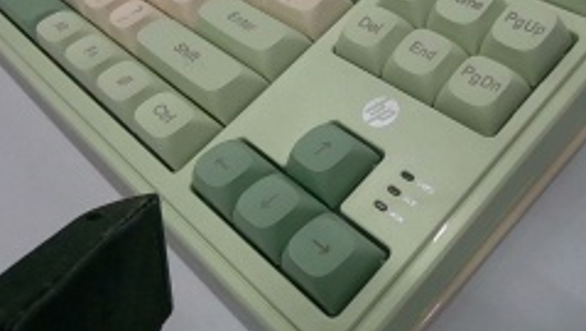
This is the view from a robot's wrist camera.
Operator: Find the depth of the arrow keys at (280, 199). No need to be exact. Tell me briefly.
Robot: Close to 13 cm.
Operator: How far apart, point to point, are the arrow keys at (280, 199) and point (447, 99)? No need to be exact. Tell me briefly.
Robot: Looks like 5 cm.
Operator: Give me the depth of point (239, 315). No need to be exact. Tell me briefly.
Robot: About 15 cm from the camera.
Operator: Need the closer of point (64, 283) and point (459, 197) to the camera. Answer in a sentence.
Robot: That would be point (64, 283).
Operator: Which of the two, point (547, 288) or point (30, 109), is further from the camera? Answer in a sentence.
Robot: Point (30, 109) lies farther out.
Operator: How far into the scene is point (187, 13), counting from the camera? No need to be exact. Tell me briefly.
Robot: Roughly 18 cm.
